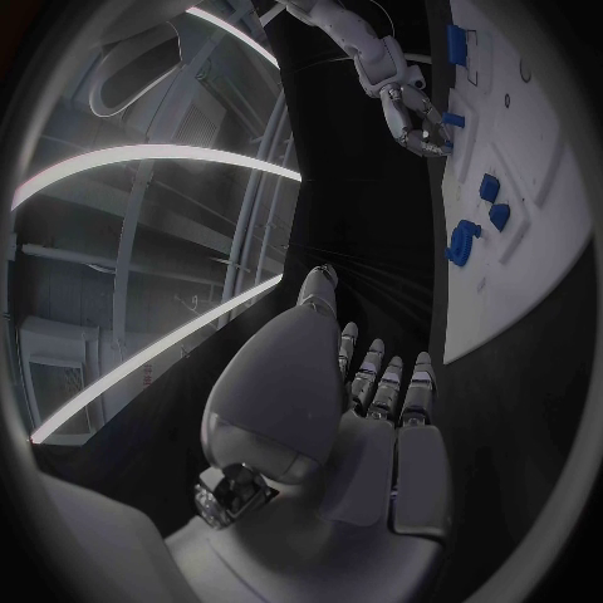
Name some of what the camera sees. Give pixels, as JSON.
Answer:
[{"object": "black table", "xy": [377, 187]}, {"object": "white rectangular task board", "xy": [534, 238]}]

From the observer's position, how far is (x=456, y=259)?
182 millimetres

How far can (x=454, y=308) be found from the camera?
194 millimetres

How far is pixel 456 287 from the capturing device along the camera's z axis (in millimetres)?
193

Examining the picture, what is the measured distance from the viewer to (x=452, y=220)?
0.727 feet
